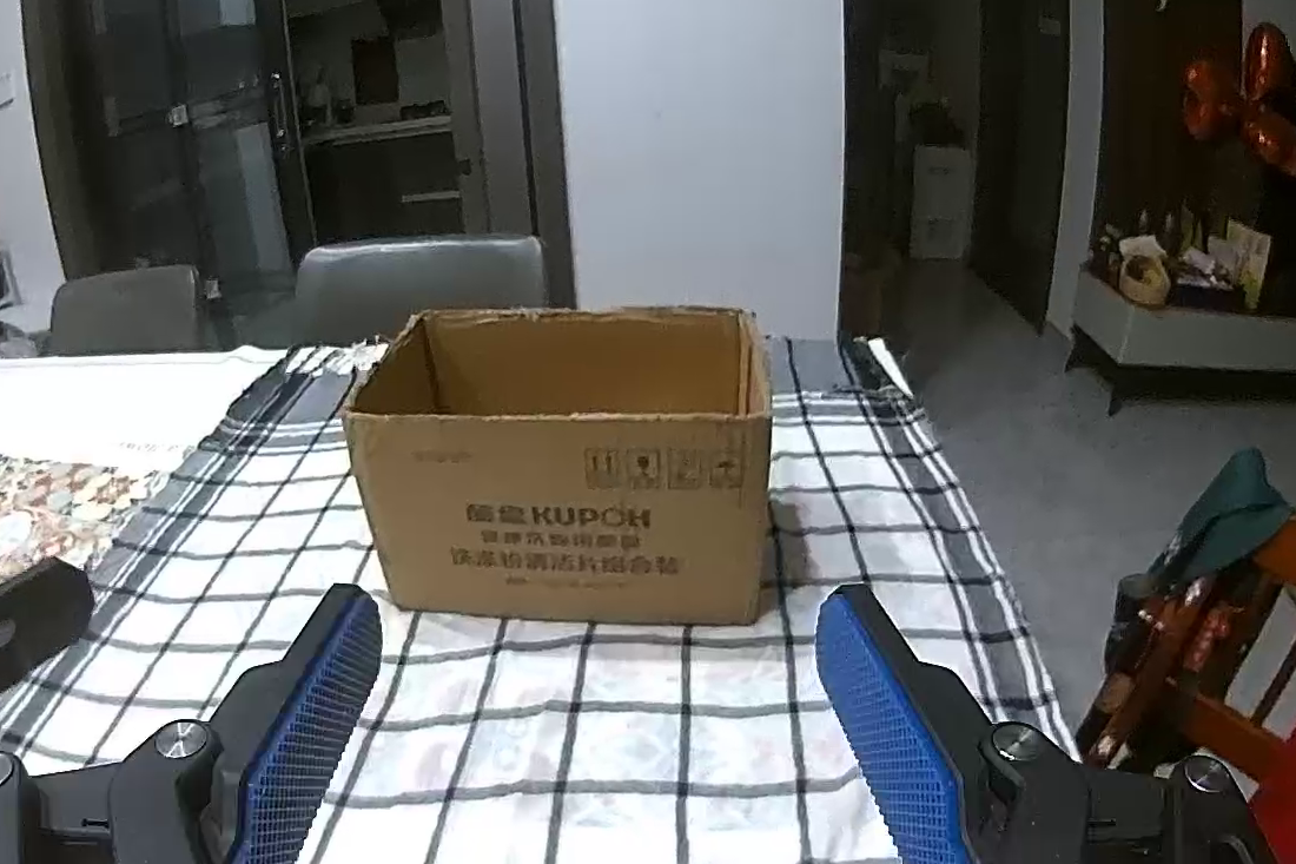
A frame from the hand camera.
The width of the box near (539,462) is 22.7 cm.
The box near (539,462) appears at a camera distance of 37.6 cm.
